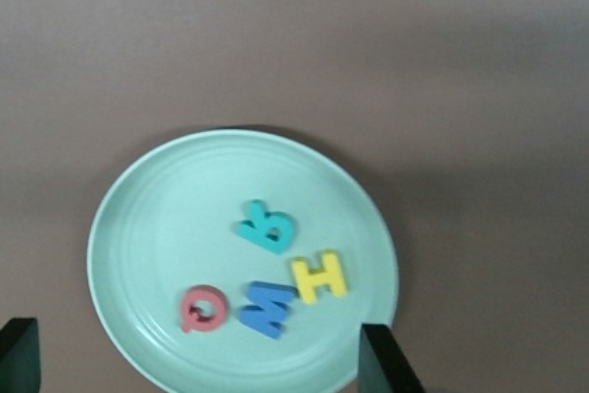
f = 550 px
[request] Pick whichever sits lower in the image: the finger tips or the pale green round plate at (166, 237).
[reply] The finger tips.
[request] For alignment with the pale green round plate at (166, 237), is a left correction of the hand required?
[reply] Yes.
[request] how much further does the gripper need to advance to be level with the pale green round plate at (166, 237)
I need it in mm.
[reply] 208 mm.
